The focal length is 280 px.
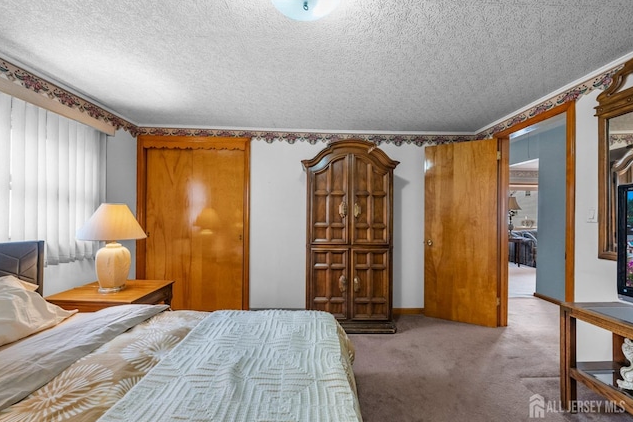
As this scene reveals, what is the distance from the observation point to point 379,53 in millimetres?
1828

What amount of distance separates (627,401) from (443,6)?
2274mm

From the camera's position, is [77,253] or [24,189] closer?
[24,189]

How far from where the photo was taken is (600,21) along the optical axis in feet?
5.03

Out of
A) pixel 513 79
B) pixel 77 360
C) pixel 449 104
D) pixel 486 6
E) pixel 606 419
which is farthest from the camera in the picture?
pixel 449 104

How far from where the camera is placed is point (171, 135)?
3.42 metres

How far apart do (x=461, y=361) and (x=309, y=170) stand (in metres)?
2.29

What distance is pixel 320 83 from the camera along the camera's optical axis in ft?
7.46

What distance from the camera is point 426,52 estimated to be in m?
1.82

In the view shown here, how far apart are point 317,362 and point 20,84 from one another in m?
2.77

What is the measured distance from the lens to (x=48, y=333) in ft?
4.50

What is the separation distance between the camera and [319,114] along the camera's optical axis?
3000mm

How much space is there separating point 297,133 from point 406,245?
2.01 metres

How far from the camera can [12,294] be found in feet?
4.86

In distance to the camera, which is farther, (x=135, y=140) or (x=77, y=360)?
(x=135, y=140)

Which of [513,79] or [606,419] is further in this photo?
[513,79]

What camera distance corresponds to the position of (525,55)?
6.07ft

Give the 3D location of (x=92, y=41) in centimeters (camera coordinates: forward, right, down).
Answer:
(172, -139, -105)

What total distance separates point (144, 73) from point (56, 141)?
36.9 inches

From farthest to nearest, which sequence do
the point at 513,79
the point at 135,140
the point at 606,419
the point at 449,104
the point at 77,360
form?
the point at 135,140 → the point at 449,104 → the point at 513,79 → the point at 606,419 → the point at 77,360

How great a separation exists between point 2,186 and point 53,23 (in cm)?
113

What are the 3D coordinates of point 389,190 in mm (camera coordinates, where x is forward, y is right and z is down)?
(3043, 800, -225)

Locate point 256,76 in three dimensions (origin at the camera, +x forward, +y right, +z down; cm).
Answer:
(217, -47, -105)
